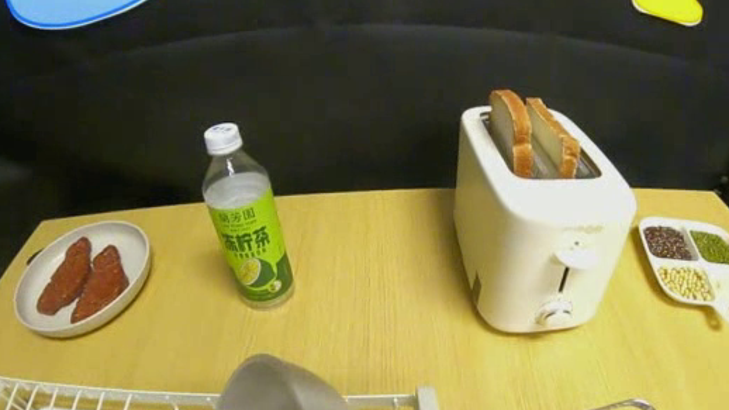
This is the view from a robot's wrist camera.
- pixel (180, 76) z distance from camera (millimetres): 540
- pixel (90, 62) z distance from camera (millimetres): 499
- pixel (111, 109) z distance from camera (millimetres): 544
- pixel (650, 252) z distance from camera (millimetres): 469
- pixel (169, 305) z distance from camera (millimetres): 444
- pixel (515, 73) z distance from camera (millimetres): 607
